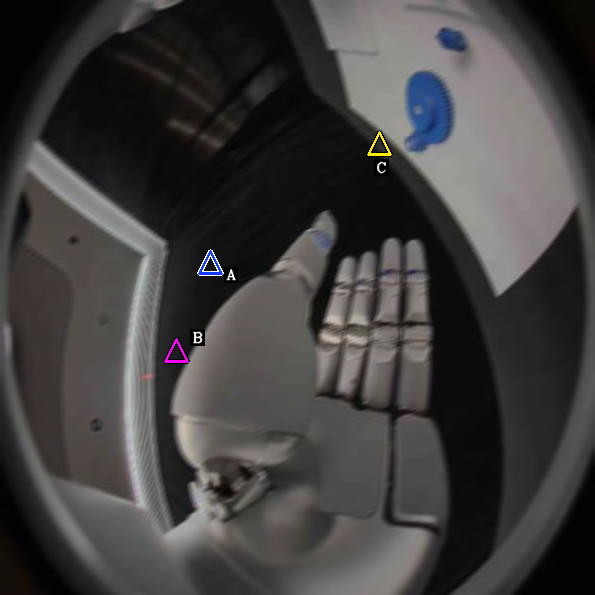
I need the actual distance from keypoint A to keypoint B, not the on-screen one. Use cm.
53 cm

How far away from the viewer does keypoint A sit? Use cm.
103 cm

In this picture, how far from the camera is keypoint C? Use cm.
22 cm

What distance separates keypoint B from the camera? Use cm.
94 cm

